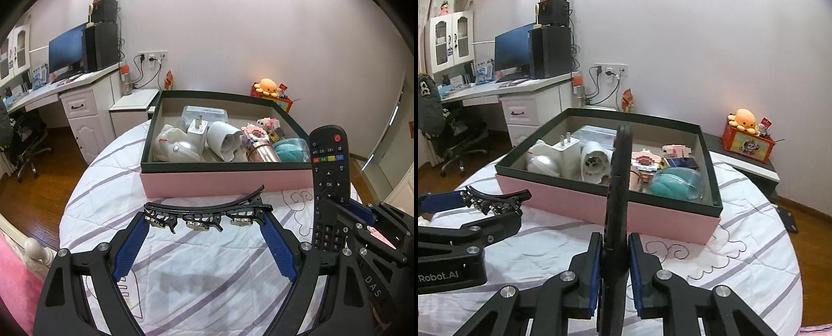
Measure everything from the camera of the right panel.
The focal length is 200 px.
Operator: Say whether the point at (x=558, y=192) sits closer to the lens than the office chair at (x=452, y=141) does.
Robot: Yes
Operator: Say whether the point at (x=771, y=184) sits closer to the lens than the point at (x=520, y=126) does.
Robot: Yes
Operator: Say whether the point at (x=736, y=224) sits closer to the lens than the point at (x=578, y=148) does.
Robot: Yes
Operator: Say whether the point at (x=776, y=205) sits closer to the lens than the point at (x=537, y=297) does.
Robot: No
Operator: What distance is there between the point at (x=771, y=184) and the office chair at (x=452, y=141)? Use a full sentence.
Robot: The real-world distance between the point at (x=771, y=184) and the office chair at (x=452, y=141) is approximately 246.5 centimetres.
Operator: Quick check: how far is the point at (x=520, y=126) from the point at (x=558, y=192)? Use a full sentence.
Robot: The point at (x=520, y=126) and the point at (x=558, y=192) are 111.5 centimetres apart.
